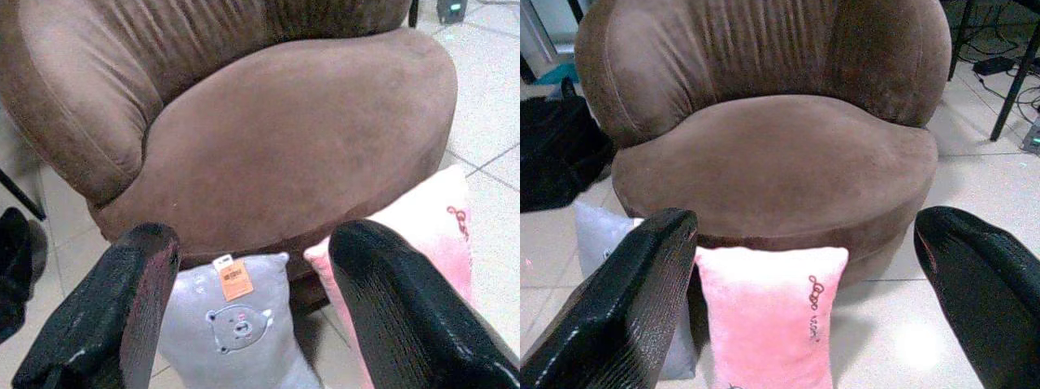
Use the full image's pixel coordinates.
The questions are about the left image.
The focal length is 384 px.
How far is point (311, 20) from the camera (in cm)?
90.2
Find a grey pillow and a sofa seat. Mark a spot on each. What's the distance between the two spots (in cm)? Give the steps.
Grey pillow: pixel (241, 355), depth ≈ 58.0 cm
Sofa seat: pixel (296, 150), depth ≈ 63.8 cm
Difference in the image plane ≈ 33.4 cm
Depth difference = 63.8 − 58.0 = 5.8 cm
Distance = √(difference in the image plane² + depth difference²) = √(33.4² + 5.8²) = 33.9 cm
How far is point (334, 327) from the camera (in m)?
0.85
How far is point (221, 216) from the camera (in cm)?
62.1
